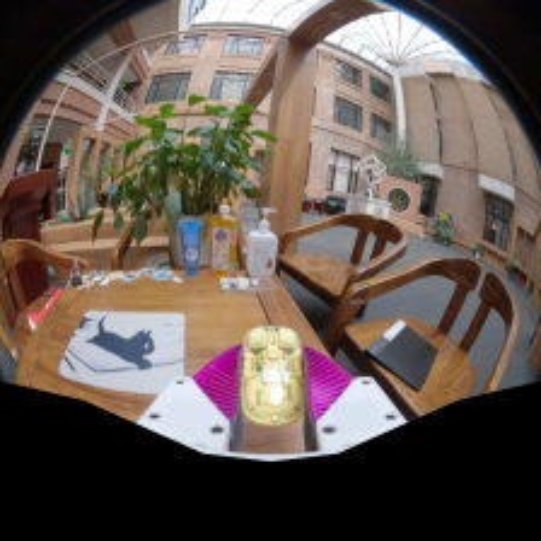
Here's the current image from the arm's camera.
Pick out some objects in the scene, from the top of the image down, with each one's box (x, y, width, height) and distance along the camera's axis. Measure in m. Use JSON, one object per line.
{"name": "white sculpture", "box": [357, 155, 29, 45], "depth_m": 5.143}
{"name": "orange soap bottle", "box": [208, 200, 31, 78], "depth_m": 0.547}
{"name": "white pump bottle", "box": [246, 208, 32, 70], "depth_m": 0.603}
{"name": "green potted plant", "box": [435, 210, 19, 36], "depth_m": 5.122}
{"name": "wooden chair", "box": [278, 215, 130, 92], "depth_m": 1.084}
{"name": "blue tube", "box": [179, 220, 24, 58], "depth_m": 0.544}
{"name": "wooden chair", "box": [111, 220, 135, 50], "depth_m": 0.787}
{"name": "cat mouse pad", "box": [60, 312, 126, 82], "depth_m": 0.275}
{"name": "black folder", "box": [367, 321, 70, 70], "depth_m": 0.564}

